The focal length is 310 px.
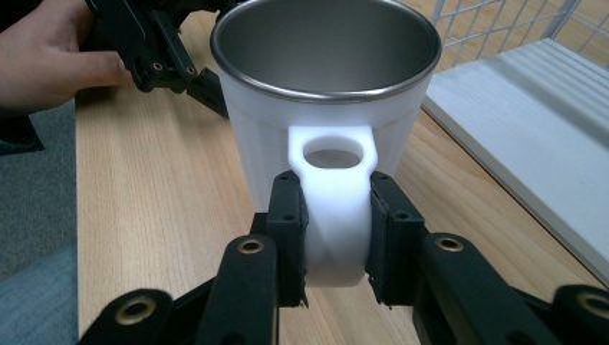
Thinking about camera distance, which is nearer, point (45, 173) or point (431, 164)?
point (431, 164)

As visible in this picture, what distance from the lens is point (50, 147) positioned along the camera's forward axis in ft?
3.72

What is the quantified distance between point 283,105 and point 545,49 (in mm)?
295

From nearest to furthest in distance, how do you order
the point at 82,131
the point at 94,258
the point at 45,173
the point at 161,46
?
the point at 94,258 → the point at 161,46 → the point at 82,131 → the point at 45,173

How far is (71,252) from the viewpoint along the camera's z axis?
0.28 m

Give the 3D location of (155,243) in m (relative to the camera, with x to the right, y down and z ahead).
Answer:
(-0.084, 0.040, 0.176)

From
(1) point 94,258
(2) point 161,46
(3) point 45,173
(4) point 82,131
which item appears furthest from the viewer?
(3) point 45,173

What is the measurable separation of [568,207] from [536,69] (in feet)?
0.44

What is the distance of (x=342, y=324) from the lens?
152mm

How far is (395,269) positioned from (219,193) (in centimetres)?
14.5

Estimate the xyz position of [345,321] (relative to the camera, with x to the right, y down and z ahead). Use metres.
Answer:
(0.020, 0.073, 0.153)

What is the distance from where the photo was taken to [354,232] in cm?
7.9

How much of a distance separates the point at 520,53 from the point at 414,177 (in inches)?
6.48

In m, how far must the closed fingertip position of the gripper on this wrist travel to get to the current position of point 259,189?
0.04

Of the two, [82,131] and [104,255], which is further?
[82,131]

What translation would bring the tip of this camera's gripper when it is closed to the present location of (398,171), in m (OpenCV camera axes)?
(0.054, -0.007, 0.096)

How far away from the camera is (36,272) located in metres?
0.27

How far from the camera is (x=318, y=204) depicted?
0.08 meters

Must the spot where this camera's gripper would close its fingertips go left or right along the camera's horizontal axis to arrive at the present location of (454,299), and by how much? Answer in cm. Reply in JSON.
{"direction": "right", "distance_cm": 1.7}

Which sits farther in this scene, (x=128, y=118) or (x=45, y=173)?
(x=45, y=173)

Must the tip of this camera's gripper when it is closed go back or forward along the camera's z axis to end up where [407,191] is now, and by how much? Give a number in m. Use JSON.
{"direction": "forward", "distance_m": 0.086}

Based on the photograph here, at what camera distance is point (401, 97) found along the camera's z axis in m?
0.09

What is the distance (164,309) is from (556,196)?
0.691 feet

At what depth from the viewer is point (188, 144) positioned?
22.1 centimetres

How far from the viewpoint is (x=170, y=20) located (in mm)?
199

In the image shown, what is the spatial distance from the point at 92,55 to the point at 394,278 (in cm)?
23.6

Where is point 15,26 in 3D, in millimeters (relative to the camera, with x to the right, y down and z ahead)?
(-195, -99, 211)
